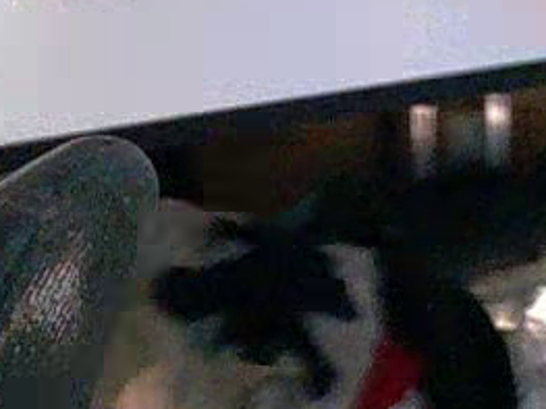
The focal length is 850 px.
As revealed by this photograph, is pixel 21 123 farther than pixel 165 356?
No

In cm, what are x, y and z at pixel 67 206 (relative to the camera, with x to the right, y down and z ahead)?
(-1.9, 0.0, 8.2)

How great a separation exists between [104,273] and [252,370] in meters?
0.825

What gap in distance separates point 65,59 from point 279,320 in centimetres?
52.9

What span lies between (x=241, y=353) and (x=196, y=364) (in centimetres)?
4.7

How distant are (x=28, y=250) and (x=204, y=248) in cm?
96.9

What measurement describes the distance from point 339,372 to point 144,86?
1.892ft

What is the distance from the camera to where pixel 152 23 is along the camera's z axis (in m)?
0.491

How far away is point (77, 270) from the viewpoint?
81mm

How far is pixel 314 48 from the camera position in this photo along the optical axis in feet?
1.420

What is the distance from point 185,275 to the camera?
985 mm

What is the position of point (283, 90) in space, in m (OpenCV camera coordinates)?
(0.005, -0.054, 0.398)

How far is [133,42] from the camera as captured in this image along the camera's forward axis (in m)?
0.470

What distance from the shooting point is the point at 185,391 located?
0.880 metres

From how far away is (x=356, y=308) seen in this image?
100.3 cm

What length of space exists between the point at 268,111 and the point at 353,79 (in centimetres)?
4.4

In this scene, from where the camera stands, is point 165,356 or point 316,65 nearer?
point 316,65

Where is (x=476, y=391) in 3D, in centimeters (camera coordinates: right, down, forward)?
(23.0, 20.9, 97.2)

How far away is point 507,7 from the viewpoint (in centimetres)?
44.9

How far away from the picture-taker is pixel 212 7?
19.63 inches
